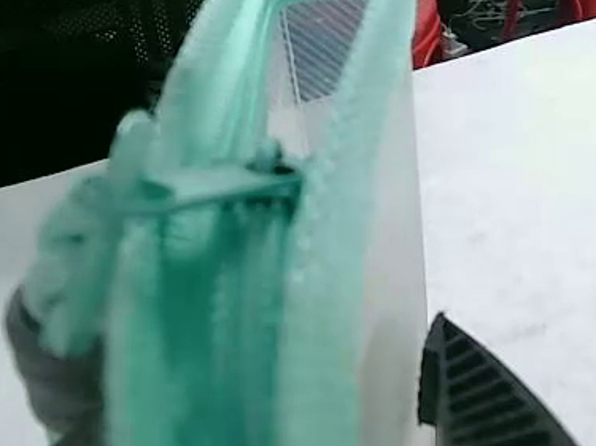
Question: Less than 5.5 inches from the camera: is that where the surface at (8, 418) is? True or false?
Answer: False

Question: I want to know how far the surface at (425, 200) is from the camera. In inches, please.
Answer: 16.5

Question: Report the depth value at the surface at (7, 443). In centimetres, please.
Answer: 32.0

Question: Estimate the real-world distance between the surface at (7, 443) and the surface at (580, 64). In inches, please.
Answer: 17.3

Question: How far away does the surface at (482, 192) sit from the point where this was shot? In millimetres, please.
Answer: 416

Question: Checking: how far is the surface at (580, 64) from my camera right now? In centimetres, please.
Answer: 51.6

